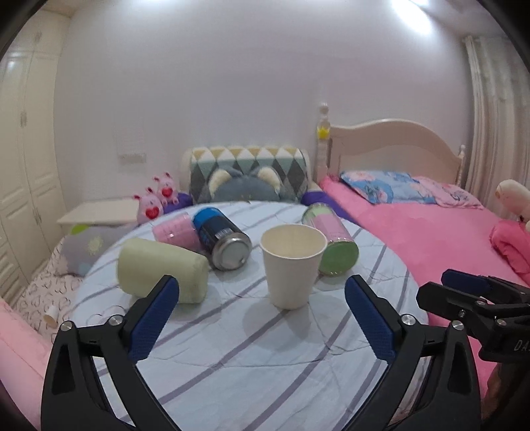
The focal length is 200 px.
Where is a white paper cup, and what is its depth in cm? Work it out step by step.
Pixel: (293, 249)
Edges: (274, 304), (299, 224)
Size in the image = √((299 - 274)² + (304 - 224)²) = 84 px
Physical size ≈ 10.2 cm
Distance from the camera = focal length × physical size / size in the image = 200 × 10.2 / 84 = 24.3 cm
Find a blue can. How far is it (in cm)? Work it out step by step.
Pixel: (223, 240)
Edges: (204, 248), (238, 228)
Size in the image = √((238 - 204)² + (248 - 228)²) = 39 px
Physical size ≈ 5.9 cm
Distance from the camera = focal length × physical size / size in the image = 200 × 5.9 / 39 = 30.3 cm
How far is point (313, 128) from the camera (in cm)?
120.1
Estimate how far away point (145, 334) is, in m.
0.066
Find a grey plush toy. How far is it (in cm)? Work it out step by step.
Pixel: (229, 184)
Edges: (208, 184), (282, 183)
Size in the image = √((282 - 208)² + (184 - 183)²) = 74 px
Physical size ≈ 38.0 cm
Distance from the camera = focal length × physical size / size in the image = 200 × 38.0 / 74 = 102.7 cm
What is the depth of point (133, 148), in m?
1.172
